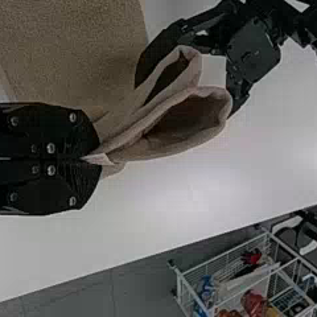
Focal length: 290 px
Prompt: Checking: how far is pixel column 197, row 255 from my camera right now? (Unit: m) Leave out the unit.
Response: 1.770

Prompt: Quick sanity check: pixel column 147, row 224 more than 1 meter out from the camera?
Response: Nope.

Prompt: Camera-to-pixel column 307, row 73 range? (Unit: m) Leave out the unit.
Response: 0.523

Prompt: If I'm looking through this camera, how far away is pixel column 228, row 301? (Unit: m) Leave out the unit.
Response: 1.514

Prompt: Need depth of pixel column 107, row 192 from the camera. (Unit: m) Leave out the unit.
Response: 0.442

